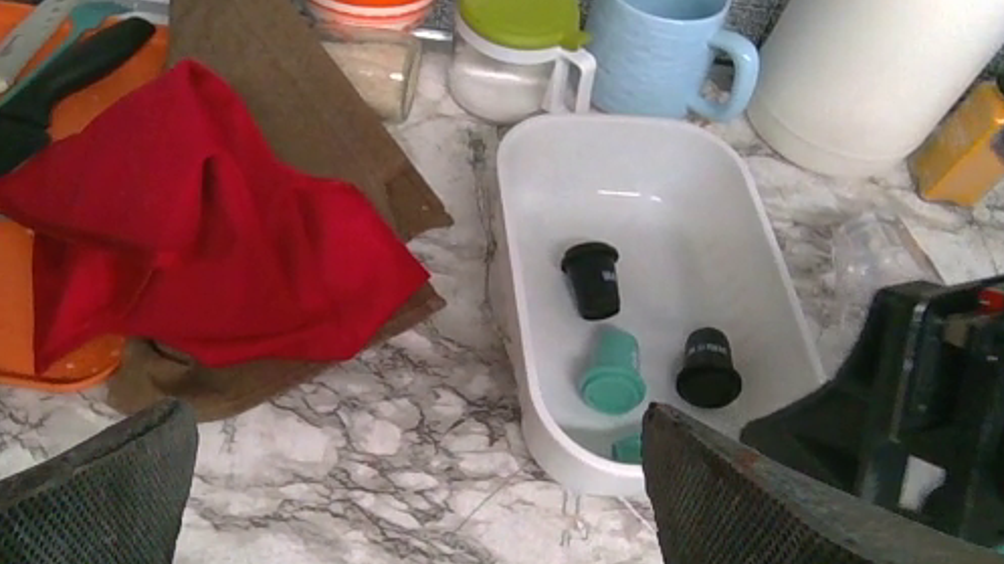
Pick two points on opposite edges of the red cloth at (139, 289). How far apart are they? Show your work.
Actual size: about 18.5 cm
Edges: (37, 354), (315, 178)
Size in the image = sqrt((315 - 37)^2 + (354 - 178)^2) = 329 px
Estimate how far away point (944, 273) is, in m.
0.556
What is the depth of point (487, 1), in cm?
53.8
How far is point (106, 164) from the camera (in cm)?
39.2
